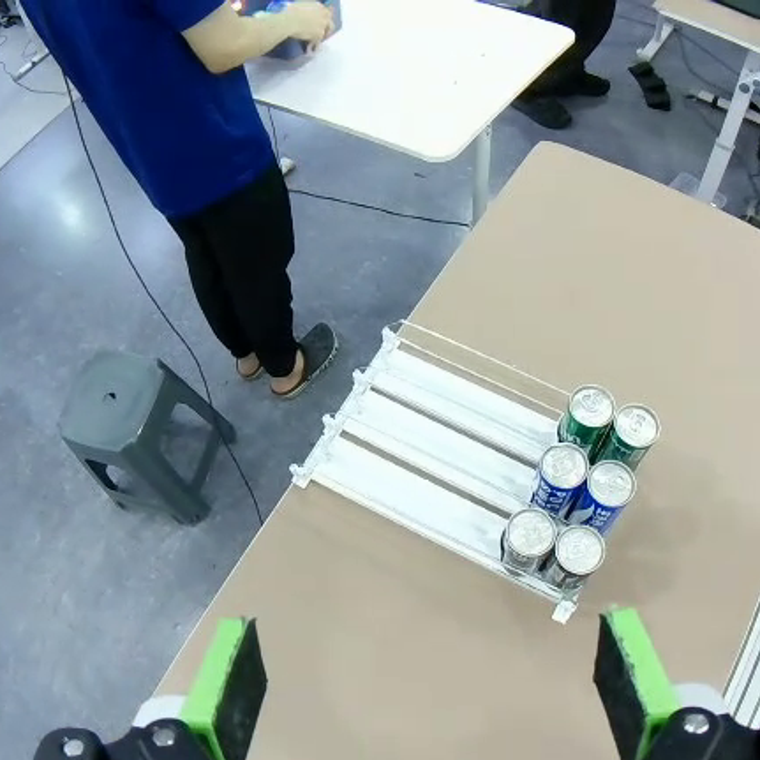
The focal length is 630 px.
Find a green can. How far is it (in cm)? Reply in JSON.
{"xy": [588, 422], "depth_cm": 66.5}
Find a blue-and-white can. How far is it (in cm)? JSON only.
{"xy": [610, 485], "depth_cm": 63.3}
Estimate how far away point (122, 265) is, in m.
2.105
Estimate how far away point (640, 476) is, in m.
0.785
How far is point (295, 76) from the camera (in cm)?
119.0
